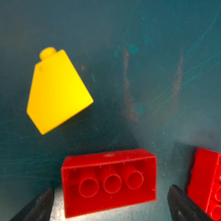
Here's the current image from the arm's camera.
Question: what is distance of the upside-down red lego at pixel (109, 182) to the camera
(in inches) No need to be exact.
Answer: Roughly 3 in.

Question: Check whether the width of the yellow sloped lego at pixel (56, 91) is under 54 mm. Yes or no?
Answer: Yes.

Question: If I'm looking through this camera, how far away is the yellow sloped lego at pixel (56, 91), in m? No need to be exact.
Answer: Roughly 0.06 m.

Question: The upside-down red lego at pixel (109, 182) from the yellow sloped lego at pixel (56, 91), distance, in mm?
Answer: Roughly 64 mm.

